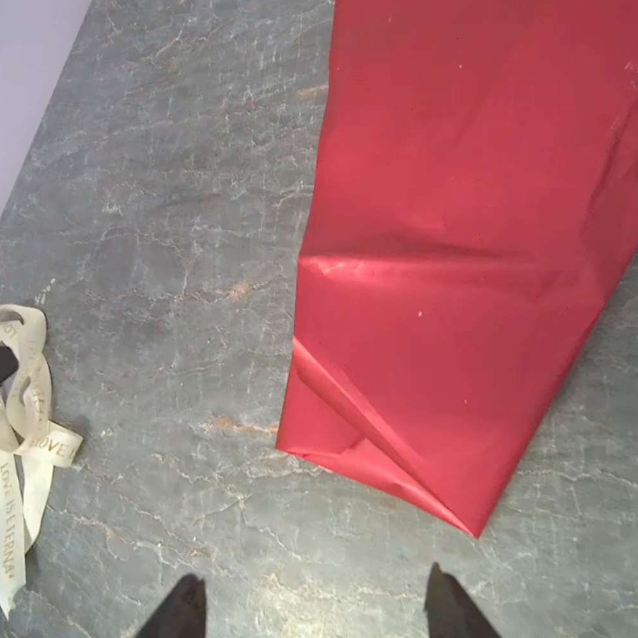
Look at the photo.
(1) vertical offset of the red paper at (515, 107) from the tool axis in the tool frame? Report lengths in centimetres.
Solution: 9.3 up
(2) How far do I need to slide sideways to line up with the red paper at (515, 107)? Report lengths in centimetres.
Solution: 10.7 right
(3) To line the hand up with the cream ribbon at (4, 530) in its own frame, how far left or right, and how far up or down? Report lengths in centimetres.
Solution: 28.3 left, 22.8 down
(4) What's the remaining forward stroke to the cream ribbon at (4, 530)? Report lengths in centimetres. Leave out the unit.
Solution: 22.5
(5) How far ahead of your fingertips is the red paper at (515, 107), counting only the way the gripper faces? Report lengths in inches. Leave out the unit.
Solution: 7.5
